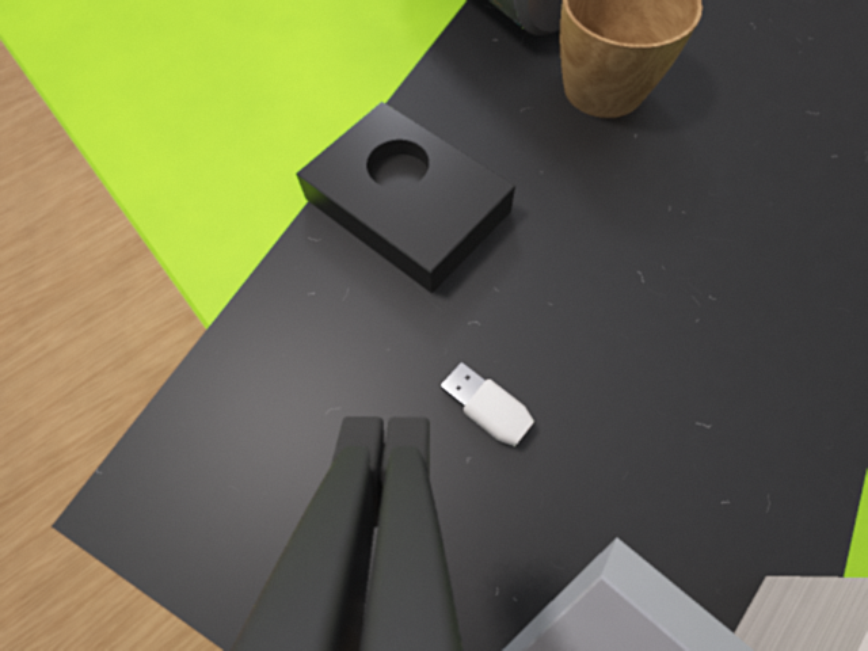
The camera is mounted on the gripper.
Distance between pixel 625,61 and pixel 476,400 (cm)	15
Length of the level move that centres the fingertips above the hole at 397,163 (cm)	13
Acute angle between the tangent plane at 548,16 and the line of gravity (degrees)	0
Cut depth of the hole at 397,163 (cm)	1
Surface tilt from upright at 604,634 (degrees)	40
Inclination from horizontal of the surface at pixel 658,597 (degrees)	40
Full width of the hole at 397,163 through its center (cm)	3
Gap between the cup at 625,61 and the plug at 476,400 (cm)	14
